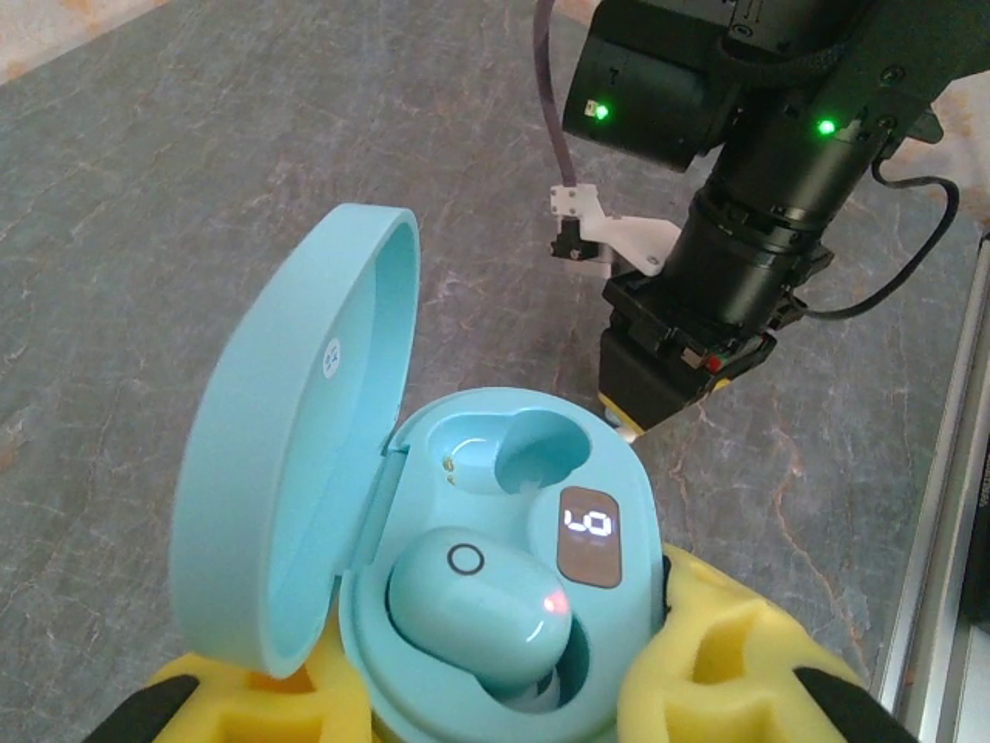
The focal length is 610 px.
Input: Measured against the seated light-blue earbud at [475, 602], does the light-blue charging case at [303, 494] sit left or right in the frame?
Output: left
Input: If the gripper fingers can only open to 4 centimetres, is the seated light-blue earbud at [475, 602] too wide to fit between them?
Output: no
